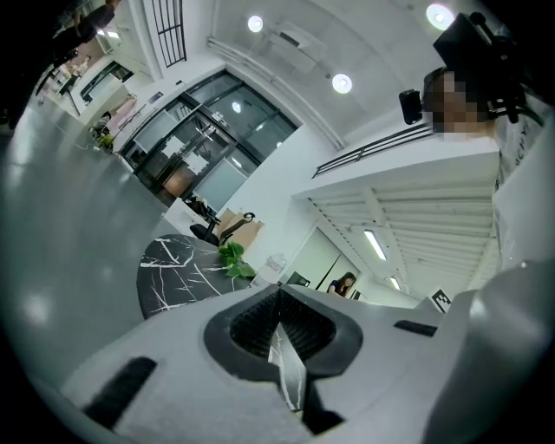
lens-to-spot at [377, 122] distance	2.4 m.
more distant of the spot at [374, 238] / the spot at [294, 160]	The spot at [294, 160].
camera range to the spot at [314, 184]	2.9 m.
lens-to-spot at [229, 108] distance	3.1 m.
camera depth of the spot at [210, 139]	3.0 m.
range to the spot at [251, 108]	3.3 m.
